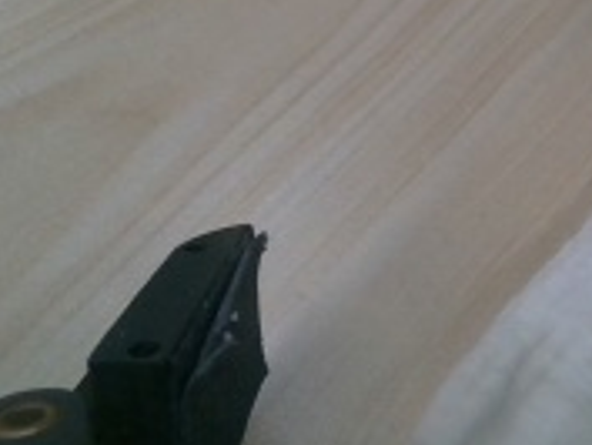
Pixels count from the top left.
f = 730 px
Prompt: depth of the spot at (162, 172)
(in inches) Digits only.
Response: 6.0

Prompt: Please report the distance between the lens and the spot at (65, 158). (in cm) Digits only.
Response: 15.0

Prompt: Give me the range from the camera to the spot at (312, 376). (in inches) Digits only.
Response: 5.2

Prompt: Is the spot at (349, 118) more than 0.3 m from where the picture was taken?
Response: no

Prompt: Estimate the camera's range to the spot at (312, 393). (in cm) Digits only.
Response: 13.1

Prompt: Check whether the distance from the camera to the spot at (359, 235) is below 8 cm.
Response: no

